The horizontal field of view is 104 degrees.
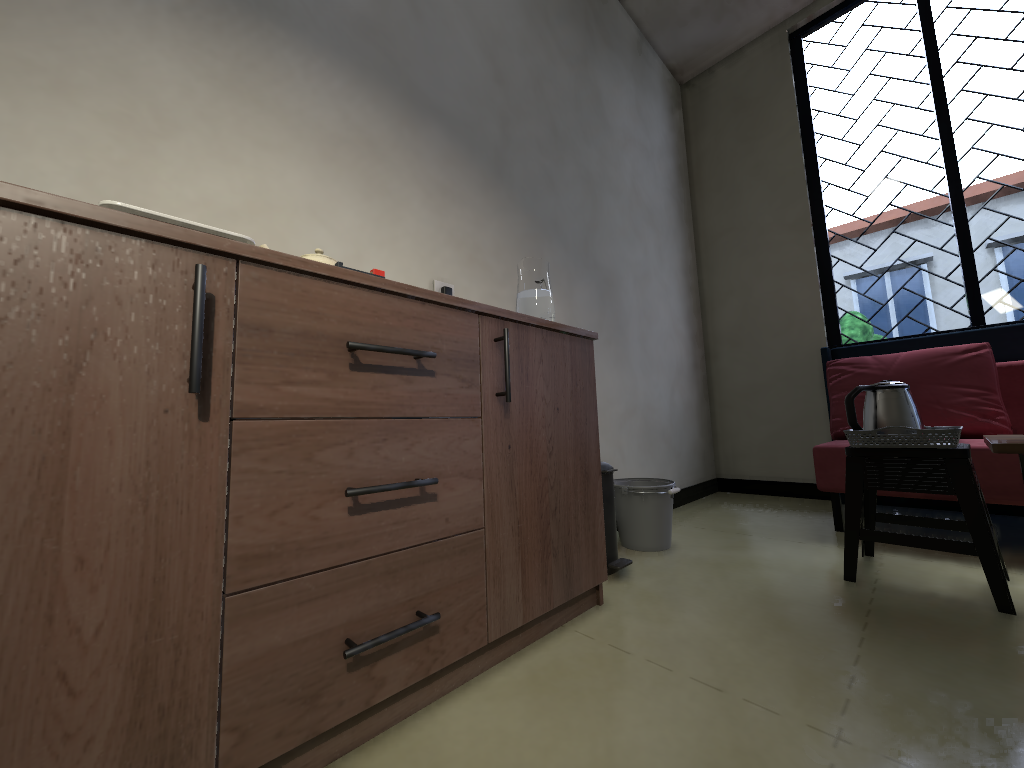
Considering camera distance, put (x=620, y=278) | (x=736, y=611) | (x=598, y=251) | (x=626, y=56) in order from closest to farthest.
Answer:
(x=736, y=611) < (x=598, y=251) < (x=620, y=278) < (x=626, y=56)

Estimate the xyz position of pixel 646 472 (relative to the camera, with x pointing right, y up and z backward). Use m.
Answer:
(0.753, -0.496, -2.236)

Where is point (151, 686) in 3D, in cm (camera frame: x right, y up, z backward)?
(-43.0, -36.1, -47.6)

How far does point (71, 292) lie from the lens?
1.524ft

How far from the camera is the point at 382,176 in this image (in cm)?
125.1

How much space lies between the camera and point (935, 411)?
1.870 meters

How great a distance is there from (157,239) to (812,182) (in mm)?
3493

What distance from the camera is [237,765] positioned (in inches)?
20.66

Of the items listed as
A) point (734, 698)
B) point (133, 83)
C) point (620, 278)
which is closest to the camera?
point (734, 698)

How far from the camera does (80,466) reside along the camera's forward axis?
0.455 meters

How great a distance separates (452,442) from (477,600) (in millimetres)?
330

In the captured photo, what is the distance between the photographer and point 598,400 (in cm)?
197.3

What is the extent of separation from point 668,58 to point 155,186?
361.8 cm

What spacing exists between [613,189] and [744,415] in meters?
1.810

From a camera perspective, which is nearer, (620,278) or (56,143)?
(56,143)

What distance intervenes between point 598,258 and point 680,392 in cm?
113.5

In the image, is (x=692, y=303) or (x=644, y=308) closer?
(x=644, y=308)

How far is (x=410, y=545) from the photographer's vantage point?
2.396ft

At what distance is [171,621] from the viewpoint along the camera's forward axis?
0.495 m

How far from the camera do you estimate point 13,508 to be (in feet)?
1.374

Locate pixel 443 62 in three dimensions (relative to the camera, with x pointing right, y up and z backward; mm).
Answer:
(-255, 1195, -1483)

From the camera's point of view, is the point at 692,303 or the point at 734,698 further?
the point at 692,303

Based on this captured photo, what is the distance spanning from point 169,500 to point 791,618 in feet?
4.443
